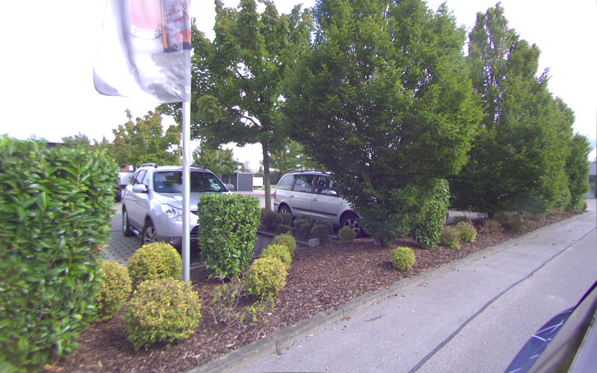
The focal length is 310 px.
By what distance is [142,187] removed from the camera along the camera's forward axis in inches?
242

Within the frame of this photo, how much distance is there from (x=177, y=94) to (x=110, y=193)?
1743 mm

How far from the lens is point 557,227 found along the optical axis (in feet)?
34.9

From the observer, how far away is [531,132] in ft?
27.0

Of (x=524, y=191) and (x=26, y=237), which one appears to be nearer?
(x=26, y=237)

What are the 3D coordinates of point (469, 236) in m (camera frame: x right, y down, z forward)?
(4.08, 1.19, 7.22)

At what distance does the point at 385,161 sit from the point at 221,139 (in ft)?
17.3

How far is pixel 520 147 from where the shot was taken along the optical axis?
28.1ft

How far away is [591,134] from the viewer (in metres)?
15.1

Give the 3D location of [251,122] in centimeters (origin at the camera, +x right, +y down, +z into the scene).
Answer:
(-130, -175, 922)

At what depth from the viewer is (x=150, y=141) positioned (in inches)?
676

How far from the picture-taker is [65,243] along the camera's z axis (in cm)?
674

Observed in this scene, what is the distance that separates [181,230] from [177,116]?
4212mm

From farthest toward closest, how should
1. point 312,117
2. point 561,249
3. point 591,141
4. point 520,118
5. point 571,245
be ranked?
point 591,141
point 520,118
point 571,245
point 561,249
point 312,117

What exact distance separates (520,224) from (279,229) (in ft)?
24.3

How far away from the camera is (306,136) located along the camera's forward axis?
225 inches

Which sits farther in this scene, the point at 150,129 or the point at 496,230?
the point at 150,129

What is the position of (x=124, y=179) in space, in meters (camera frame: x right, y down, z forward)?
(-1.33, -0.03, 2.41)

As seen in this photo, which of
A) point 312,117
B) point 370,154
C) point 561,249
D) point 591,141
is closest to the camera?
point 370,154

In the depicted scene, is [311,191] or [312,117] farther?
[311,191]

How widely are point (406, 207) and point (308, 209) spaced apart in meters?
4.04

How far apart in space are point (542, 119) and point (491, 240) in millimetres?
3524

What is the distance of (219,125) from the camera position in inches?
319
